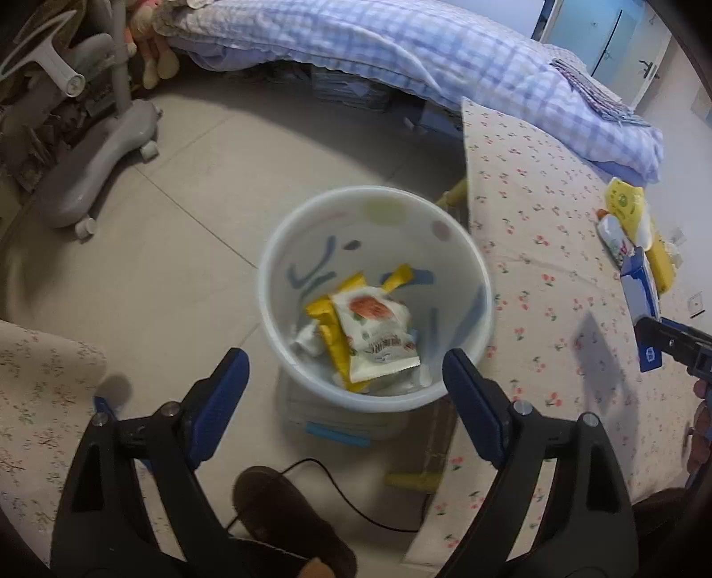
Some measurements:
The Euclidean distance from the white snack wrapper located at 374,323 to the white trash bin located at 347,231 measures 97 mm.
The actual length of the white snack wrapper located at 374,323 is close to 90 mm.
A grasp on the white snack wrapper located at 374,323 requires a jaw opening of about 60 mm.
